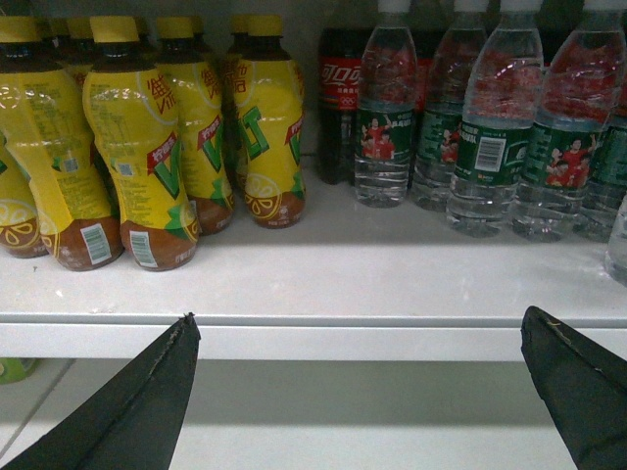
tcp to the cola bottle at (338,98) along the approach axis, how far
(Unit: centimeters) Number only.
42.0

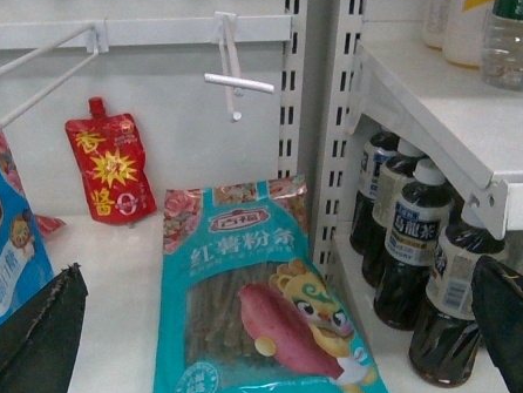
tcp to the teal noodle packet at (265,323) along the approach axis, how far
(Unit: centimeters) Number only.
23.7

